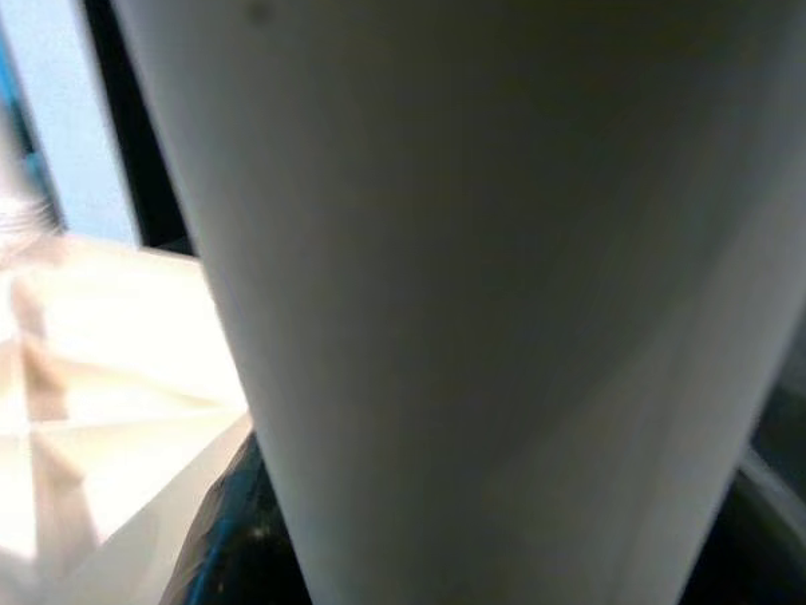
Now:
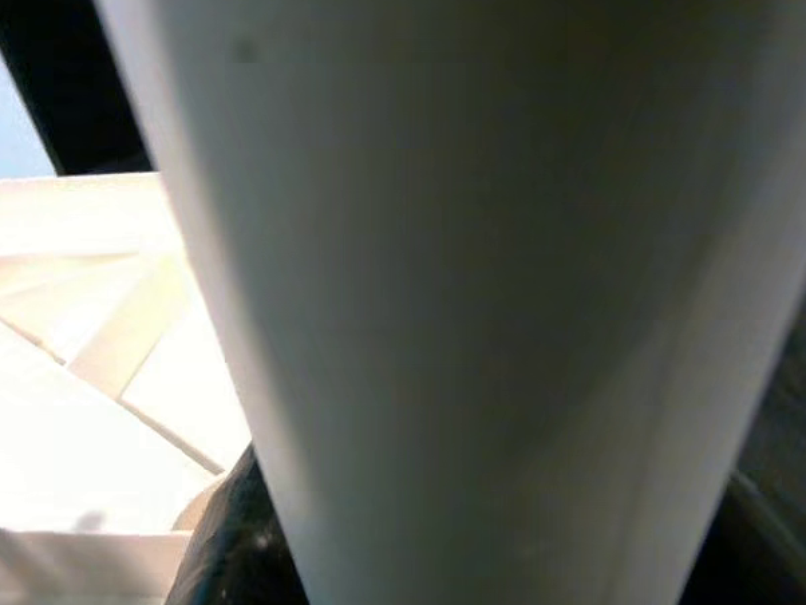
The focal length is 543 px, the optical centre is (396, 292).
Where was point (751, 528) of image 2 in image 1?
on the gripper
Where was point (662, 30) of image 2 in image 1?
on the gripper
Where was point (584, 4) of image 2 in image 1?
on the gripper
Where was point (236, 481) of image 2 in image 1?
on the gripper
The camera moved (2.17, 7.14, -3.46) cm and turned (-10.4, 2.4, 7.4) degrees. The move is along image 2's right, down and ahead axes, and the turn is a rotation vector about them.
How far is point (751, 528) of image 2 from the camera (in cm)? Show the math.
In image 1: it moves with the camera, so can't triangulate
Estimated depth ≈ 6.2 cm
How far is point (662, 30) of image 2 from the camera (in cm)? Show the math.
In image 1: it moves with the camera, so can't triangulate
Estimated depth ≈ 3.9 cm
